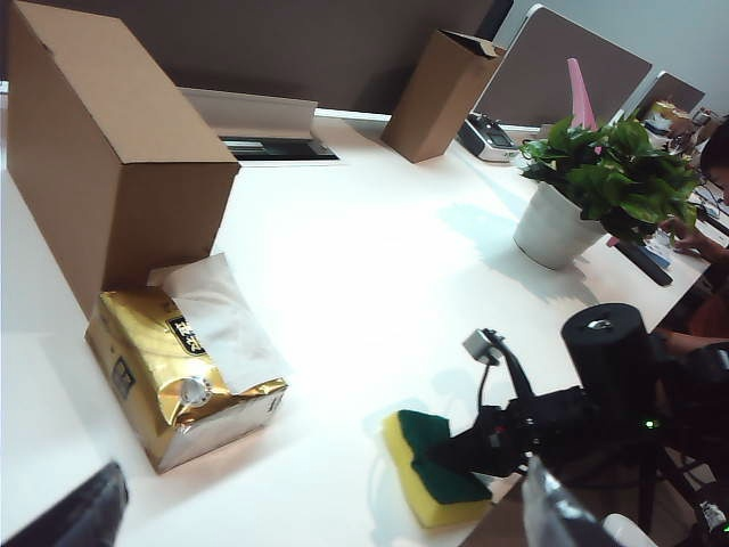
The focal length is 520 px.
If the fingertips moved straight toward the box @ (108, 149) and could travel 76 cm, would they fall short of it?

no

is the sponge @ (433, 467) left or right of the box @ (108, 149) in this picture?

right

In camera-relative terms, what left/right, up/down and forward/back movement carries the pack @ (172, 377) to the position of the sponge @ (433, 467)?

19.9 cm right / 10.1 cm down / 9.8 cm forward

